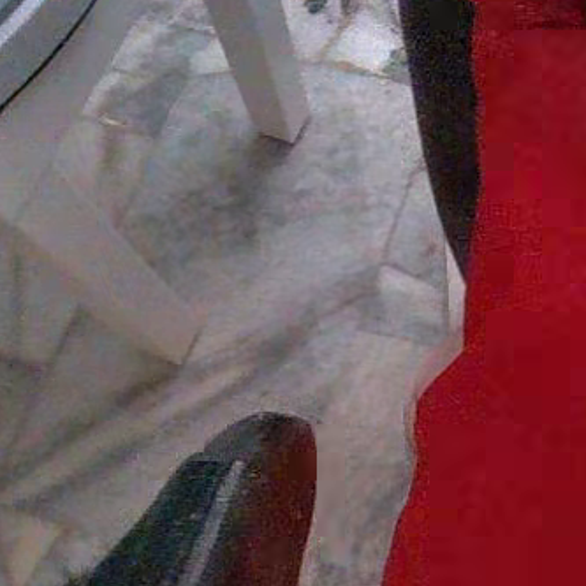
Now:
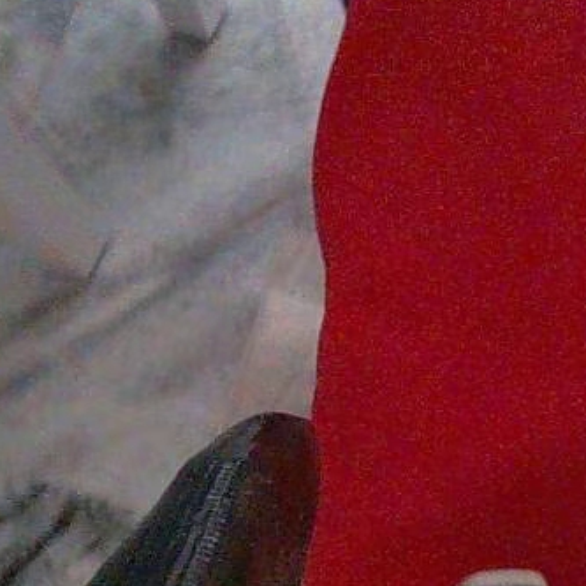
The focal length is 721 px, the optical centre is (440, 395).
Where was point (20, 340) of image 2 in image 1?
[120, 417]
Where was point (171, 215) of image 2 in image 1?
[254, 309]
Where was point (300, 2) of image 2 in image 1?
[374, 110]
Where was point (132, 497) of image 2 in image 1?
hidden
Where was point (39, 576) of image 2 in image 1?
out of view
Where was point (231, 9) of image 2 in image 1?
[313, 114]
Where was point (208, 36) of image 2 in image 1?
[292, 139]
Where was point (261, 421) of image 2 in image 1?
on the gripper
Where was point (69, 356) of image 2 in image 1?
[162, 435]
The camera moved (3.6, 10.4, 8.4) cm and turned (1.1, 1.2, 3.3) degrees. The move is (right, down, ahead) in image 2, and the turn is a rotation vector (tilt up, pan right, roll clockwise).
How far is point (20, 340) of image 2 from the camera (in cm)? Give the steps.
Match in image 1: (120, 417)
Lens distortion: small
Corrected for the turn = (120, 417) rotated by (-1.1, -1.2, -3.3) degrees = (104, 450)
Shift in y = 450 − 340 = 110 px
Pixels from centre = 450 − 395 = 55 px
Depth = (focal length × move down − pixels from centre × move ahead) / shift = (721 × 10.4 − 55 × 8.4) / 110 = (7498.4 − 462) / 110 = 7036.4 / 110 = 64.0 cm
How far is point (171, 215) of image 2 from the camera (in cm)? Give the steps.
Match in image 1: (254, 309)
Lens distortion: small
Corrected for the turn = (254, 309) rotated by (-1.1, -1.2, -3.3) degrees = (234, 334)
Shift in y = 334 − 215 = 119 px
Pixels from centre = 334 − 395 = -61 px
Depth = (focal length × move down − pixels from centre × move ahead) / shift = (721 × 10.4 − (-61) × 8.4) / 119 = (7498.4 − (-512.4)) / 119 = 8010.8 / 119 = 67.3 cm
